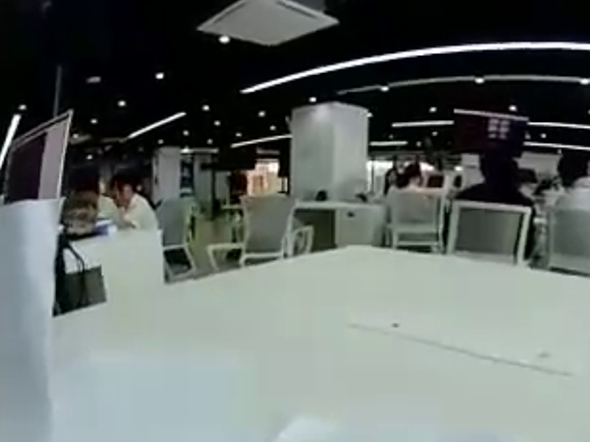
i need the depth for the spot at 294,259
The spot at 294,259 sits 107.0cm from the camera.
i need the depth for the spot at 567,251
The spot at 567,251 sits 199.9cm from the camera.
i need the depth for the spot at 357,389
The spot at 357,389 sits 35.0cm from the camera.
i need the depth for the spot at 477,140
The spot at 477,140 sits 287.5cm from the camera.
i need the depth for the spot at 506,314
The spot at 506,314 sits 54.0cm from the camera.
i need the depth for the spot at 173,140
The spot at 173,140 sits 614.4cm from the camera.
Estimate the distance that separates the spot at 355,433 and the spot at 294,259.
The spot at 355,433 and the spot at 294,259 sit about 79.6cm from each other.
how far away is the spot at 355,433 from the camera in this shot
In this image, the depth of the spot at 355,433 is roughly 27.8cm.
